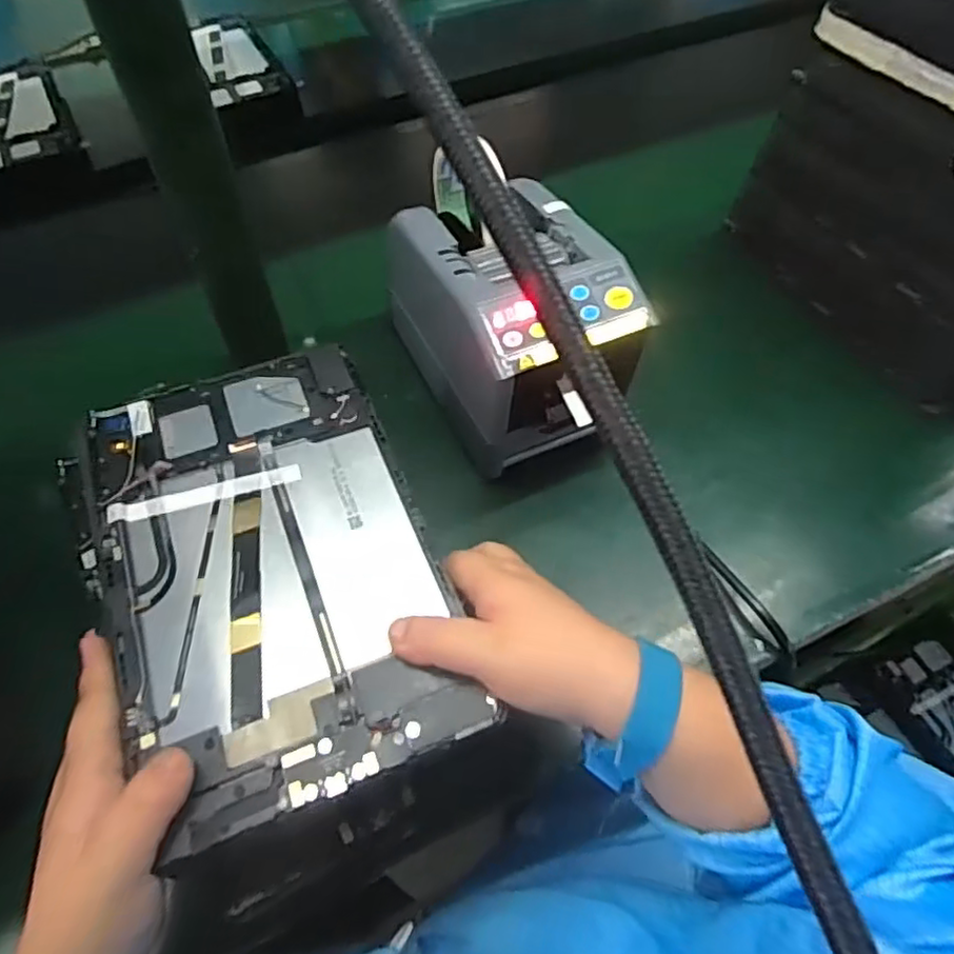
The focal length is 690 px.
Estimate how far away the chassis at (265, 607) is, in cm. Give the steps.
Opposite edges: (205, 381), (351, 846)
Physical span ≈ 23.7 cm
Span in the image = √((351 − 205)² + (846 − 381)²) = 487 px
Depth = focal length × physical span / span in the image = 690 × 23.7 / 487 = 33.6 cm
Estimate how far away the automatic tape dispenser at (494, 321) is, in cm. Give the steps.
Opposite edges: (432, 165), (592, 432)
Physical span ≈ 21.2 cm
Span in the image = √((592 − 432)² + (432 − 165)²) = 311 px
Depth = focal length × physical span / span in the image = 690 × 21.2 / 311 = 47.0 cm
